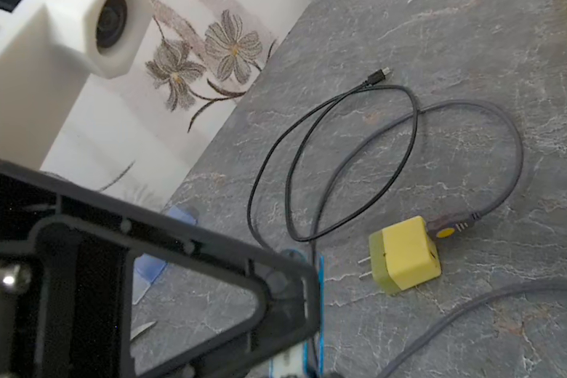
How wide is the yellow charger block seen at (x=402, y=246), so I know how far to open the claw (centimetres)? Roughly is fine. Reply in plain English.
To fit around the yellow charger block seen at (x=402, y=246), the fingers should spread 5 cm.
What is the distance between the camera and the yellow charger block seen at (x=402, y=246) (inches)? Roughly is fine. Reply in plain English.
From where the picture was taken, the yellow charger block seen at (x=402, y=246) is about 14 in away.
